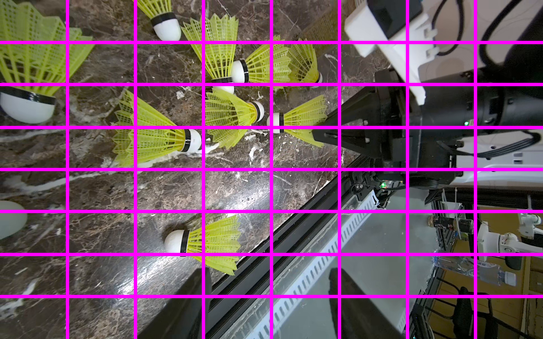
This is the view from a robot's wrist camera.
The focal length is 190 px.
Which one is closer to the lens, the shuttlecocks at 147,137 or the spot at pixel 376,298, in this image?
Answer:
shuttlecocks at 147,137
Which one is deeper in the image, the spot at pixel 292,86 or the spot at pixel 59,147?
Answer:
spot at pixel 292,86
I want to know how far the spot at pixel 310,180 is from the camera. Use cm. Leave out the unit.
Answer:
34.9
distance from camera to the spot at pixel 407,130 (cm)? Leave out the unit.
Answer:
16.1
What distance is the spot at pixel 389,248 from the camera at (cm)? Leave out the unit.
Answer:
50.4
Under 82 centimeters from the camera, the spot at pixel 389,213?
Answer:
Yes.
